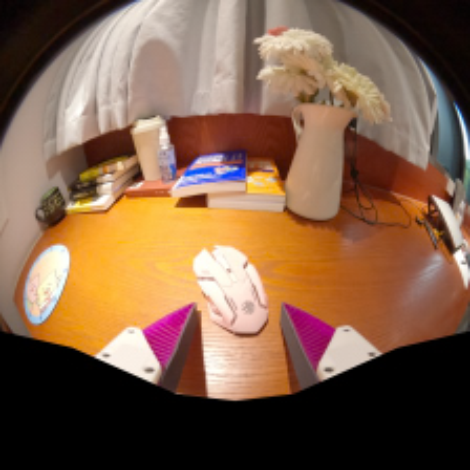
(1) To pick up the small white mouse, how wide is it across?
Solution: ~60 millimeters
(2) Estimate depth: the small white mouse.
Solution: ~180 millimeters
